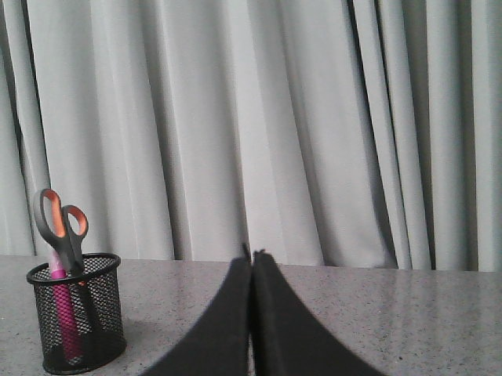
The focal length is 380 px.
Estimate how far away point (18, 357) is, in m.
0.414
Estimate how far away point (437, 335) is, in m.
0.390
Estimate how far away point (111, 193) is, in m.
0.812
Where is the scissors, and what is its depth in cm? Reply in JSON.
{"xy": [65, 240], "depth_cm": 42.3}
